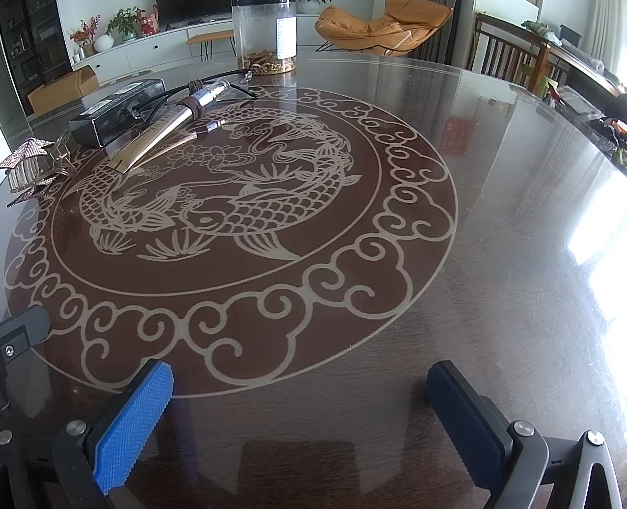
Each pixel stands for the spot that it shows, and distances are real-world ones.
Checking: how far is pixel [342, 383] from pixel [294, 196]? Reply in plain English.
About 11 cm, straight-line.
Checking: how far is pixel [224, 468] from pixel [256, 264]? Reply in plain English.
About 9 cm, straight-line.
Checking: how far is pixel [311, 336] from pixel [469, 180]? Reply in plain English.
About 17 cm, straight-line.
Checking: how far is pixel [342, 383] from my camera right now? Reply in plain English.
I'd say 11 cm.
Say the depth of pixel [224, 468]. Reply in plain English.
Close to 9 cm.
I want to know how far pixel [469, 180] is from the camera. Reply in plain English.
It's about 21 cm away.
